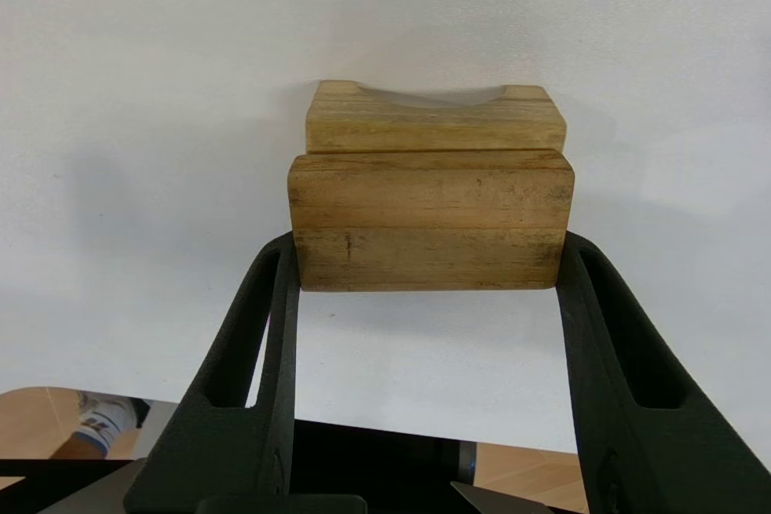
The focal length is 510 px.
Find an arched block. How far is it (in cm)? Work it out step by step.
Location: (434, 118)
Opposite edges: (306, 117), (562, 117)
Span in the image = 562 - 306 = 256 px
True span: about 6.3 cm
Distance from the camera = focal length * true span / span in the image = 510 * 6.3 / 256 = 12.6 cm
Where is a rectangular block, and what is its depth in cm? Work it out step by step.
Location: (432, 221)
Opposite edges: (291, 222), (568, 219)
Span in the image = sqrt((568 - 291)^2 + (222 - 219)^2) = 277 px
True span: about 6.8 cm
Distance from the camera = focal length * true span / span in the image = 510 * 6.8 / 277 = 12.5 cm
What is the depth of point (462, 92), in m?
0.13
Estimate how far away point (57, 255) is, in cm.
16.7
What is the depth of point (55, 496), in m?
0.24
